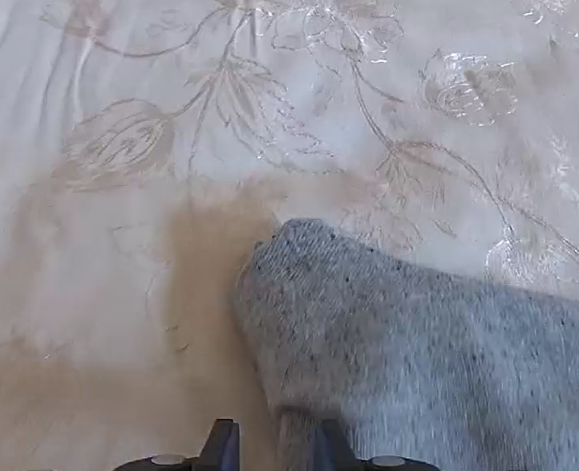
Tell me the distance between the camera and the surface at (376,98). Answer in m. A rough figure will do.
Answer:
0.24 metres
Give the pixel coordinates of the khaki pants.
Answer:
I can't find the khaki pants in this picture.
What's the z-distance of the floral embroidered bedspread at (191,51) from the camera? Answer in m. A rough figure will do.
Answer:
0.24 metres
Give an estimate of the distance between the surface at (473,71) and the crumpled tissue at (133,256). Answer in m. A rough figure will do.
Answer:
I can't tell, because I don't see any crumpled tissue.
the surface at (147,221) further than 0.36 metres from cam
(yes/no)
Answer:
no
